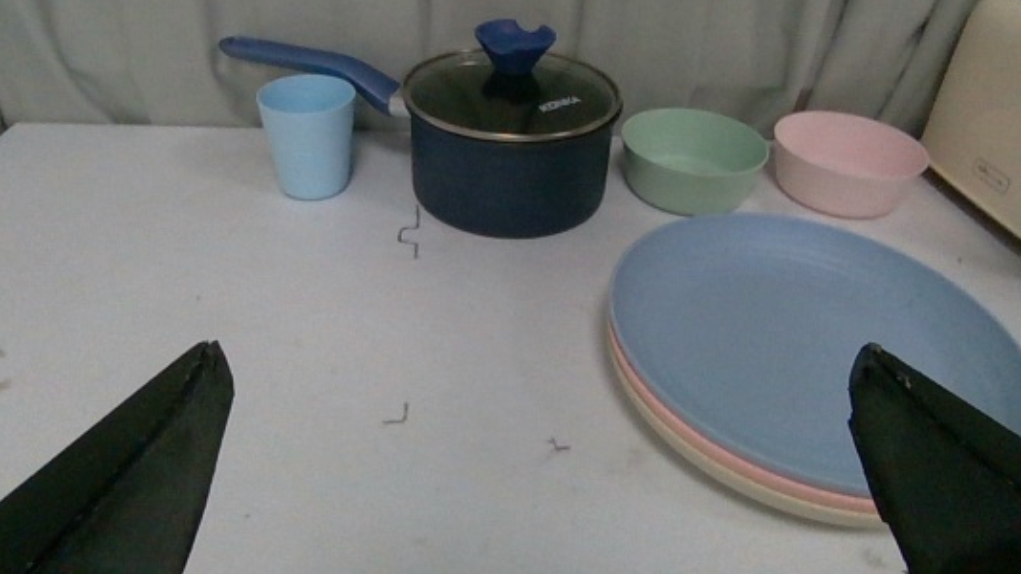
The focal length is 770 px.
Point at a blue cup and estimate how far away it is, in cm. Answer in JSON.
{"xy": [304, 110], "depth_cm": 63.3}
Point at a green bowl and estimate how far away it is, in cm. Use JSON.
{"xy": [708, 178], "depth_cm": 58.6}
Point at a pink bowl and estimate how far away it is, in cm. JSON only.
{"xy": [865, 157], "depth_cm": 66.6}
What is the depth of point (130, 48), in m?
0.66
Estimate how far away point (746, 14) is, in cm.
64.5
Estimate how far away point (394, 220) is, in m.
0.60
